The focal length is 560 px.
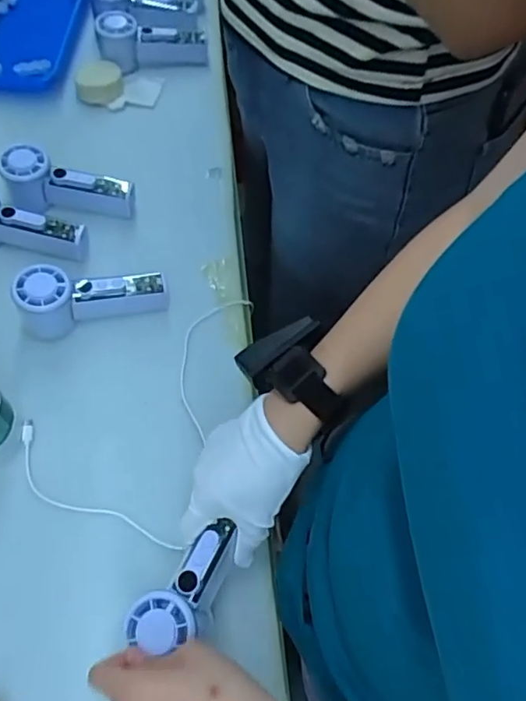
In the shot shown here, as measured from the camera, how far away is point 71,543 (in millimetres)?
469

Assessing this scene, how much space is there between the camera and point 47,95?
76.2 centimetres

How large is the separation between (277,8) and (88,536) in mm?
466

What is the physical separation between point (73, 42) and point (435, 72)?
56.2 cm

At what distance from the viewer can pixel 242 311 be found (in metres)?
0.61

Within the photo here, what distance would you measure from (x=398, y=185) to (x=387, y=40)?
0.12 m

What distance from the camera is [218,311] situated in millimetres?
610

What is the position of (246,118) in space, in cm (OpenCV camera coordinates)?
(-2.0, -25.1, 62.3)

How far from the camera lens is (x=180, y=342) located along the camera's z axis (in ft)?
1.98

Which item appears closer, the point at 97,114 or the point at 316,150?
the point at 316,150

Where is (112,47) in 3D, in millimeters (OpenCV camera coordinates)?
(-211, -418, 786)

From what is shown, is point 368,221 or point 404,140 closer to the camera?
point 404,140

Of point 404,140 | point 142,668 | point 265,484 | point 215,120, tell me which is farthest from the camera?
point 215,120

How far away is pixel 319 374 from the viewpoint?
397 millimetres

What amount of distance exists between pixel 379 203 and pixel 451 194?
0.215 ft

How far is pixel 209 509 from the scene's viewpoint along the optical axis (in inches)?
16.36

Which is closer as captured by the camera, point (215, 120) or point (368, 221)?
point (368, 221)

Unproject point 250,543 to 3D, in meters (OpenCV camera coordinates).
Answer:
(-0.011, 0.150, 0.426)

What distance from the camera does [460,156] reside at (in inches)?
19.97

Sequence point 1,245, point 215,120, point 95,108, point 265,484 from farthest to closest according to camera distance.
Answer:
point 215,120 → point 95,108 → point 1,245 → point 265,484

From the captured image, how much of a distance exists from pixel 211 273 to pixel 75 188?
18.6cm

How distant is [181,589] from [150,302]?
30.7cm

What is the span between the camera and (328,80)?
18.44 inches
